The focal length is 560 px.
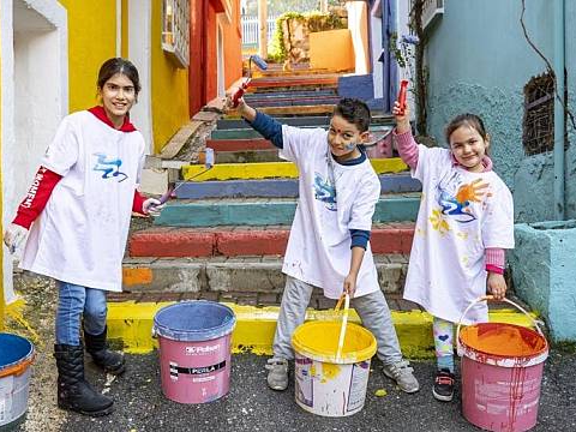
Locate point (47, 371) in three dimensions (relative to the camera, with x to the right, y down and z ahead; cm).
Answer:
(-127, 82, 297)

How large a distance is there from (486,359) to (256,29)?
992 inches

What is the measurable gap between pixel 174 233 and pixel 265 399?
6.65 ft

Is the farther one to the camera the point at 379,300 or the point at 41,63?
the point at 41,63

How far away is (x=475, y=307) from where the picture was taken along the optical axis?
294 centimetres

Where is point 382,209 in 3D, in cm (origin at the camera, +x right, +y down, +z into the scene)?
(83, -6, 498)

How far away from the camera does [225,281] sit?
397 cm

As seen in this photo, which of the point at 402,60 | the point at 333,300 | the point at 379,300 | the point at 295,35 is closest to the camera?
the point at 379,300

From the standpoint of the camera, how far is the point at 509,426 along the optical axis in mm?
2522

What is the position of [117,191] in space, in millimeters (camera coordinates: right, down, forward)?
(-832, -120, 2739)

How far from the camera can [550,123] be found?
12.8 ft

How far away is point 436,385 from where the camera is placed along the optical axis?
113 inches

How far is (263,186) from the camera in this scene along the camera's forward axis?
5.54 m

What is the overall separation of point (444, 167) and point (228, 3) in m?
12.6

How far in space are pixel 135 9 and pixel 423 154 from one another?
4.68m

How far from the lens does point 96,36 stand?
5173mm

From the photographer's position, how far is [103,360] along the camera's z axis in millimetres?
2984

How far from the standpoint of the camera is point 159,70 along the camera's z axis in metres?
7.09

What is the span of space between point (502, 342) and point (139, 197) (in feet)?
6.55

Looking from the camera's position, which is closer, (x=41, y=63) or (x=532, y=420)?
(x=532, y=420)

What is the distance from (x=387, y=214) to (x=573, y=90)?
6.06 feet

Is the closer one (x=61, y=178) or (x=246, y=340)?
(x=61, y=178)

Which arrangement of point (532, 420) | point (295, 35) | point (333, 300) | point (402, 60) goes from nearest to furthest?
1. point (532, 420)
2. point (333, 300)
3. point (402, 60)
4. point (295, 35)
